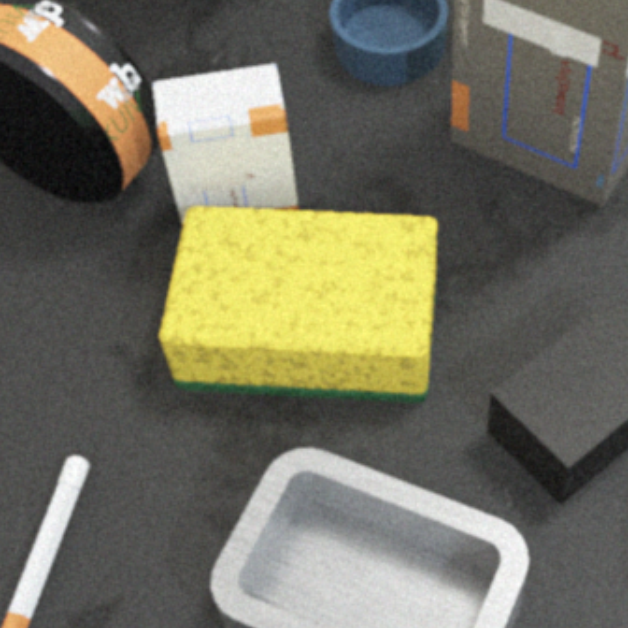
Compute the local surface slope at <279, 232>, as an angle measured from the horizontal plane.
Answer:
About 0°
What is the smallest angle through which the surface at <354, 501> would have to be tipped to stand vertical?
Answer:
About 0°
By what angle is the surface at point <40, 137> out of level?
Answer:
About 90°
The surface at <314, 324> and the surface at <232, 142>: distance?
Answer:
About 74mm
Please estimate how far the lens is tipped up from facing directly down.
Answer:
About 34°
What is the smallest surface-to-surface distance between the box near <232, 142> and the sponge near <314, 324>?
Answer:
About 5mm
